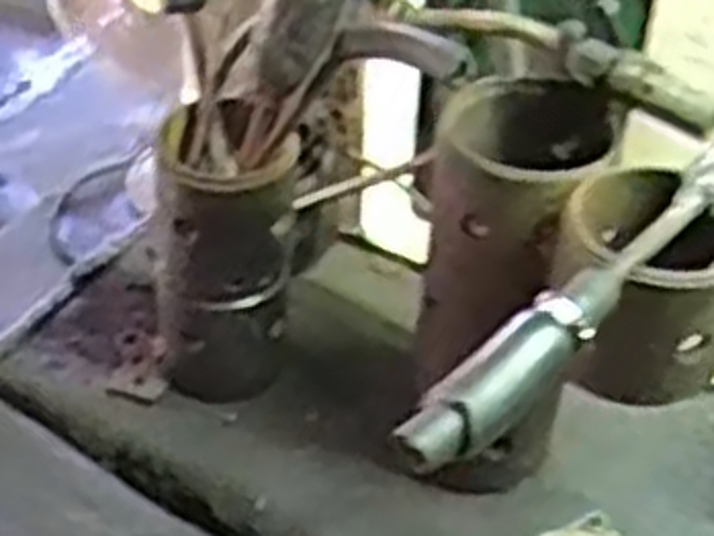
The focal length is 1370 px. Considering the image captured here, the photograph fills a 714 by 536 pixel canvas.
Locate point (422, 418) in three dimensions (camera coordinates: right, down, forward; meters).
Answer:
(0.025, 0.058, 0.533)

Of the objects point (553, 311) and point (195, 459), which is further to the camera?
point (195, 459)

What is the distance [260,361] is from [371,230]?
16.6 cm

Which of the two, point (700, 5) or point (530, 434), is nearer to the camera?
point (530, 434)

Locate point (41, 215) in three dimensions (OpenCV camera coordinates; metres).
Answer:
(-0.584, -0.097, 2.532)

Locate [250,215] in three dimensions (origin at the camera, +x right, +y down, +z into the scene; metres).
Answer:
(-0.060, -0.029, 0.776)

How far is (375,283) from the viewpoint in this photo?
956 mm

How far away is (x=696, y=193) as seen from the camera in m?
0.63

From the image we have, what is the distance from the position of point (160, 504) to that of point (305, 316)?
0.522 feet

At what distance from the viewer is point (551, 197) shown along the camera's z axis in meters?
0.67

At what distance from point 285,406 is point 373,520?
0.09 meters

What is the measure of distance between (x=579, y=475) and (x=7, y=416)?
361 mm

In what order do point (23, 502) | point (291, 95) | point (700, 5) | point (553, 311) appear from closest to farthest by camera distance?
point (553, 311) → point (291, 95) → point (23, 502) → point (700, 5)

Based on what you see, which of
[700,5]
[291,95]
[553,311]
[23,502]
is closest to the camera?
[553,311]

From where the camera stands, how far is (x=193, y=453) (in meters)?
0.84

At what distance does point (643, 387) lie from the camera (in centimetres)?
64.7

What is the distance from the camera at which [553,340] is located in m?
0.56

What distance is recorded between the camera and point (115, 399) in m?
0.86

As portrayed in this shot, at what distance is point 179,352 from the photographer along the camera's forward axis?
84.2cm

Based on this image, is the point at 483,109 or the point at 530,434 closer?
the point at 483,109

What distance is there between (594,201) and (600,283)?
0.250 feet

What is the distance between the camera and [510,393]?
1.783 ft

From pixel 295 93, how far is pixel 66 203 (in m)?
1.87
